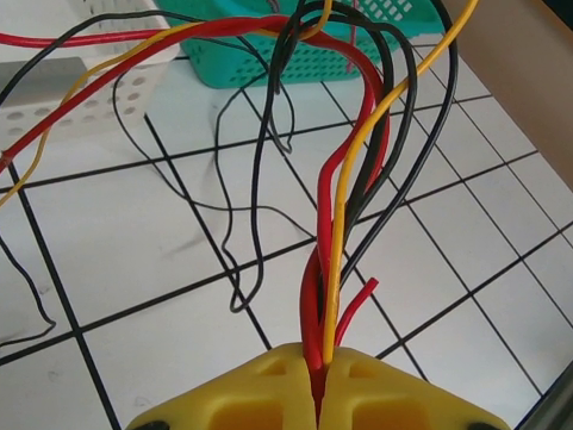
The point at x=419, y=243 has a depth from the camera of 42 centimeters.
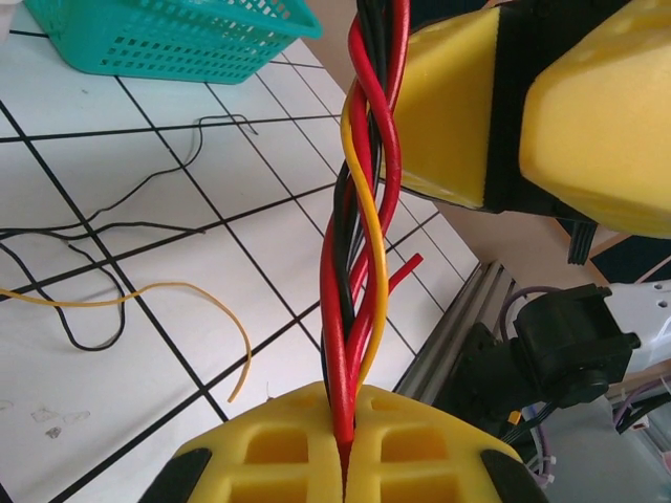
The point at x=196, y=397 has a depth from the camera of 25 centimeters.
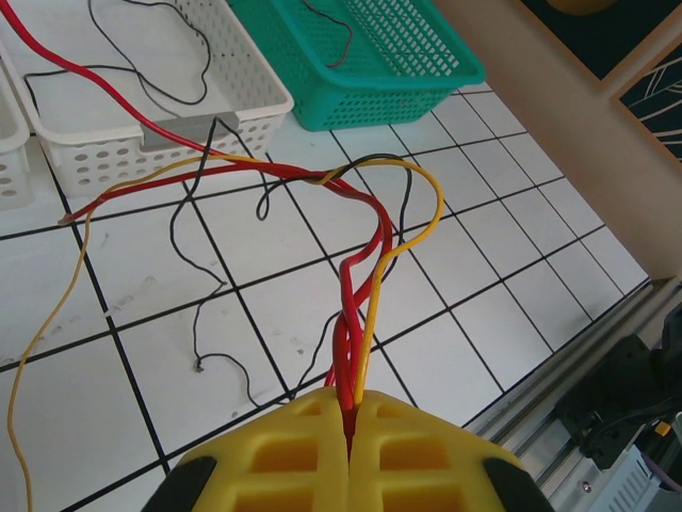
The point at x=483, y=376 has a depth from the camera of 42 centimeters.
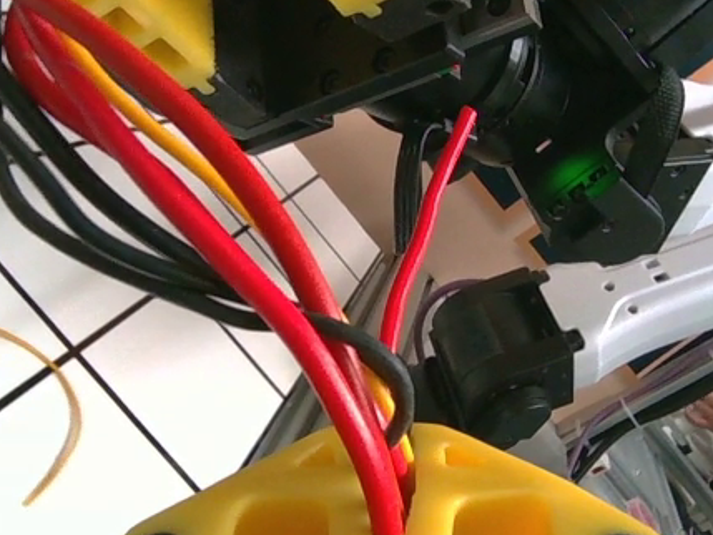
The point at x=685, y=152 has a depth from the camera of 26 centimeters.
